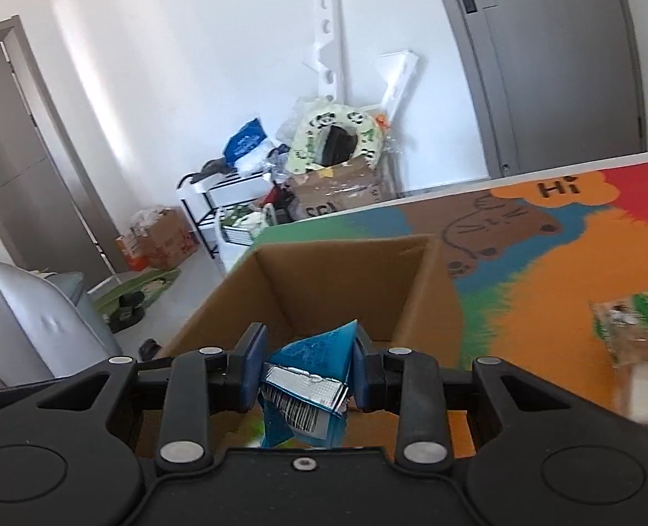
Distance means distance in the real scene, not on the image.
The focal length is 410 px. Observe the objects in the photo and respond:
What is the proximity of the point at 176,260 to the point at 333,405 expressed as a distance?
2586mm

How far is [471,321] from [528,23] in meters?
1.706

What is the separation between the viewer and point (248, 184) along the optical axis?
2090 millimetres

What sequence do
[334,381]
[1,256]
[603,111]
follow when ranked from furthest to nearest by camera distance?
[1,256] → [603,111] → [334,381]

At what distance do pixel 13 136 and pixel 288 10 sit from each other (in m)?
1.916

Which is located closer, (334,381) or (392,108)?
(334,381)

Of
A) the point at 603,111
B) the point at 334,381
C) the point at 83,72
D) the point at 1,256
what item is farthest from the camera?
the point at 83,72

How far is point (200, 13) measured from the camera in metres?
1.775

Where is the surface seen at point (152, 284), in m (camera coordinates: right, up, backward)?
(-1.054, -0.140, -2.420)

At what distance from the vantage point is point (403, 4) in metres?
1.531

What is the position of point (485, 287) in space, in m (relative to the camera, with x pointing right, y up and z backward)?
(0.146, -0.024, -0.358)

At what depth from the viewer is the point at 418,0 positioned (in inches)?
59.20

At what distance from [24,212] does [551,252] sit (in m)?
2.806

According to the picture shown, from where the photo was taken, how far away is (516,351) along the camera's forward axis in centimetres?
28.5

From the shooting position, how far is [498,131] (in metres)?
1.745

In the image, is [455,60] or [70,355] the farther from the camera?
[455,60]

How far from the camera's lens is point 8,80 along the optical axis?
1.945 m

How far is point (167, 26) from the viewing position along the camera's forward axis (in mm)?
1859

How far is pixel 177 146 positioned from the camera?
230.3 cm

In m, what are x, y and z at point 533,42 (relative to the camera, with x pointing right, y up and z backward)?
(0.930, 0.940, -1.459)

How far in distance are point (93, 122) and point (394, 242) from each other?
9.167 feet

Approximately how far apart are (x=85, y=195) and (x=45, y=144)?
469 mm

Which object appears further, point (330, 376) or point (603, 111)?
point (603, 111)
